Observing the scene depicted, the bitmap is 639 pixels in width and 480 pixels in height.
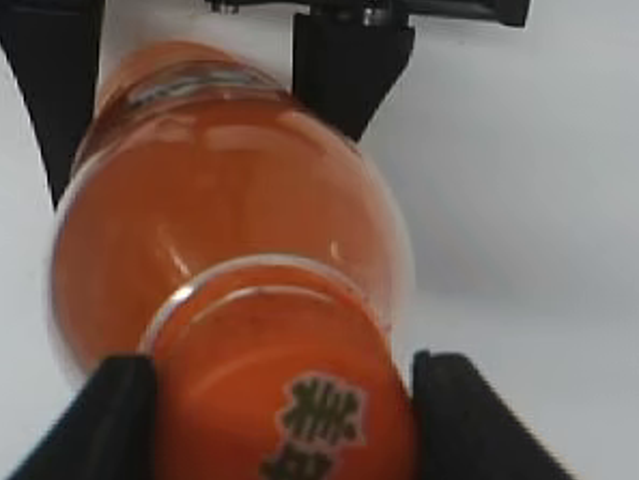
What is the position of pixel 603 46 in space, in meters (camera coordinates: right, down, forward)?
(0.098, -0.067, 0.367)

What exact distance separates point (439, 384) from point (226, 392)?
22 millimetres

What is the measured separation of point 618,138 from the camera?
0.374m

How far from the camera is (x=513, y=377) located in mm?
382

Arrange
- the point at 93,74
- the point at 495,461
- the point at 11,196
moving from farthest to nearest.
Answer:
the point at 11,196 → the point at 93,74 → the point at 495,461

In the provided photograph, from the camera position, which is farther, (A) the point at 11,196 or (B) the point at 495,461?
(A) the point at 11,196

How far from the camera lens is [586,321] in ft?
1.260

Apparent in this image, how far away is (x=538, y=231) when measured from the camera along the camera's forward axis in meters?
0.374

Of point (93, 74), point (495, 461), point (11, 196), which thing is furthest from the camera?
point (11, 196)

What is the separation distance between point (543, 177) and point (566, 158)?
0.035ft

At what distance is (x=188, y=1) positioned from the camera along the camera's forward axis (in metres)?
0.336

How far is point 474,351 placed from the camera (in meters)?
0.378

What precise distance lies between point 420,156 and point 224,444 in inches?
10.39

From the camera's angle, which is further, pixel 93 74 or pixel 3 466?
pixel 3 466

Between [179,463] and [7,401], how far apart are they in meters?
0.258

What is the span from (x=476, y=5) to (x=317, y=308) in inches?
7.05

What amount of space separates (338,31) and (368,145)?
4.11 inches

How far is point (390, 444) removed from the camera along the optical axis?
4.25 inches

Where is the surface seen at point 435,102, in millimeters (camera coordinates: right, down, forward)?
(40, -47, 359)

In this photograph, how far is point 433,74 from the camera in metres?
0.358

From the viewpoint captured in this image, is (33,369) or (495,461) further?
(33,369)

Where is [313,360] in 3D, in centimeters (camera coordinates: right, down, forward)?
(-0.1, 1.2, 10.5)

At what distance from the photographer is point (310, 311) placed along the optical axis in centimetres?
11.2
